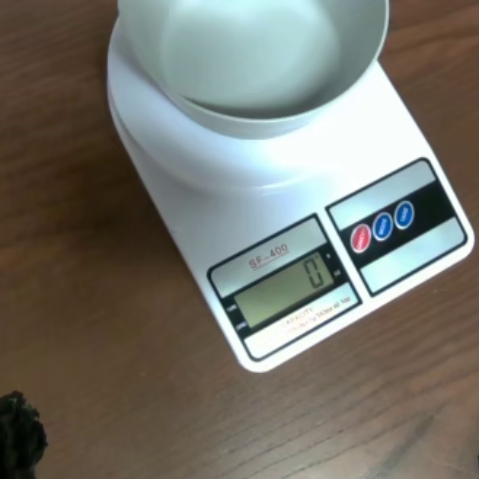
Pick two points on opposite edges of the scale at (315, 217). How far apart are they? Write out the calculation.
Actual span ≈ 15.2 cm
Opposite edges: (160, 215), (395, 90)
Span in the image = √((395 − 160)² + (215 − 90)²) = 266 px
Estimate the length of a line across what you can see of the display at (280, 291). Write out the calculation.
Actual span ≈ 5.0 cm
Opposite edges: (242, 311), (325, 269)
Span in the image = √((325 − 242)² + (311 − 269)²) = 93 px
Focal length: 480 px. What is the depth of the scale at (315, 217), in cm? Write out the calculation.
Distance from the camera = focal length × actual span ÷ span in the image = 480 × 15.2 ÷ 266 = 27.4 cm
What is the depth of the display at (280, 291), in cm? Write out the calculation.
Distance from the camera = focal length × actual span ÷ span in the image = 480 × 5.0 ÷ 93 = 25.8 cm
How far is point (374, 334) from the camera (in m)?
0.270
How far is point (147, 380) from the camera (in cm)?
25.5
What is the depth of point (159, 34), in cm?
23.6
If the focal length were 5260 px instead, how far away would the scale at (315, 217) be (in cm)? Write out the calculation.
Distance from the camera = focal length × actual span ÷ span in the image = 5260 × 15.2 ÷ 266 = 300.6 cm
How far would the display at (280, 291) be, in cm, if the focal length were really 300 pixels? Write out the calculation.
Distance from the camera = focal length × actual span ÷ span in the image = 300 × 5.0 ÷ 93 = 16.1 cm
